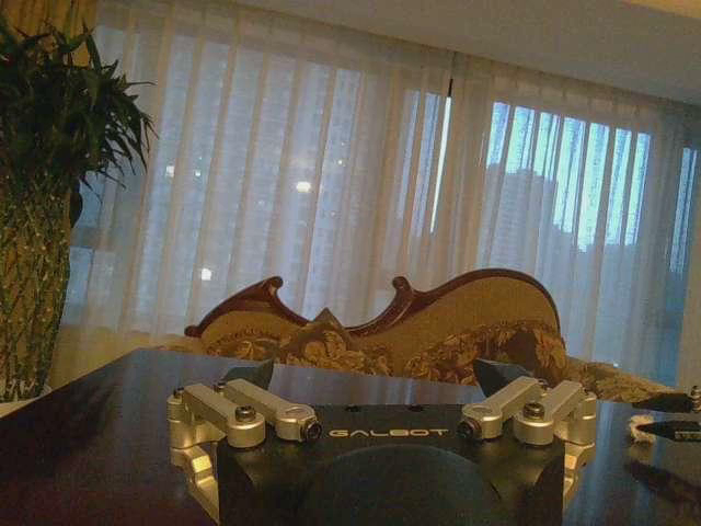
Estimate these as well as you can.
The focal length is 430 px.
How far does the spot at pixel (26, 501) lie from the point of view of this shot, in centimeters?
25.5 cm
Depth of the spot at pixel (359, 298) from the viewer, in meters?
2.518 m
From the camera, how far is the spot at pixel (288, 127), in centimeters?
243.1 cm
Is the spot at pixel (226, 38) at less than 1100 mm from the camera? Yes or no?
No
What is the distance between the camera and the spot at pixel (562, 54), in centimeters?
223.0 cm
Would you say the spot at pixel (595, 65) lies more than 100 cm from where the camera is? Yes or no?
Yes
